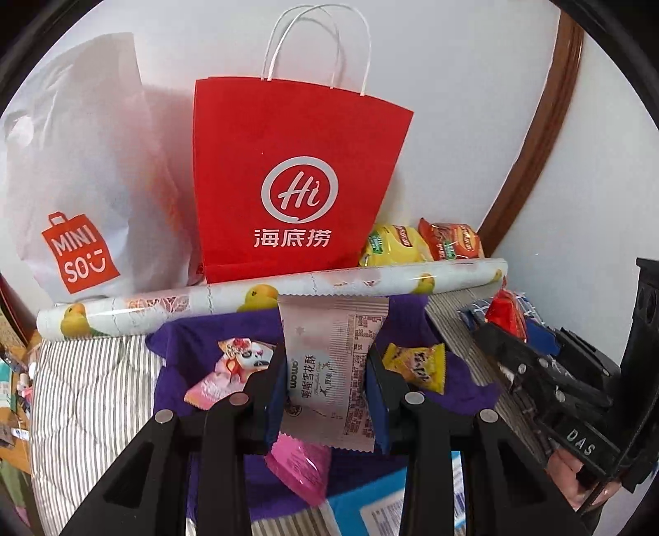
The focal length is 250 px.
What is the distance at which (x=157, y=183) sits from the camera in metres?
0.213

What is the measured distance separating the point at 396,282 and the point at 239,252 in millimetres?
216

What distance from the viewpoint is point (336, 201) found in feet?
0.925

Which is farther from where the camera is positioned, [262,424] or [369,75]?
[369,75]

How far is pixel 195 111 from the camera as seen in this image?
15.9 centimetres

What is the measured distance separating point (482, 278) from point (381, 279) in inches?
10.45

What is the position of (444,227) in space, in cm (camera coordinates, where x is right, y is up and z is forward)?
(26.0, 12.8, 49.6)

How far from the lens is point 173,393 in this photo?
18.8 cm

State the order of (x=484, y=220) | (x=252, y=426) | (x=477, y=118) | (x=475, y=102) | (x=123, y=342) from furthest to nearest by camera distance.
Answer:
1. (x=484, y=220)
2. (x=477, y=118)
3. (x=475, y=102)
4. (x=123, y=342)
5. (x=252, y=426)

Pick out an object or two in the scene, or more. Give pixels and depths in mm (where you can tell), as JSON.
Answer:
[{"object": "white Miniso bag", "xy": [82, 186]}, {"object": "yellow packet", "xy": [416, 367], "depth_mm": 255}, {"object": "pink panda packet", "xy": [231, 367], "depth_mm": 210}, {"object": "pale pink snack packet", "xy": [330, 371], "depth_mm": 103}, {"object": "purple cloth", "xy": [185, 342], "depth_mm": 238}, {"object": "red paper bag", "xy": [297, 182], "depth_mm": 249}]

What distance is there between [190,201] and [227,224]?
0.092 metres

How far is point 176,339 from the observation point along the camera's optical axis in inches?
8.98

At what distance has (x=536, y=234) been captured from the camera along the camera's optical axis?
1.569 feet

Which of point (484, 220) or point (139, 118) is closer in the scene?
point (139, 118)

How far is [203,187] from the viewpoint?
0.218 m

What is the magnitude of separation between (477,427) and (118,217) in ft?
0.954

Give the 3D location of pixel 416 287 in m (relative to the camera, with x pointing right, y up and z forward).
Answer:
(0.137, -0.001, 0.362)

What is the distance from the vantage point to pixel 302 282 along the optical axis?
0.979 feet
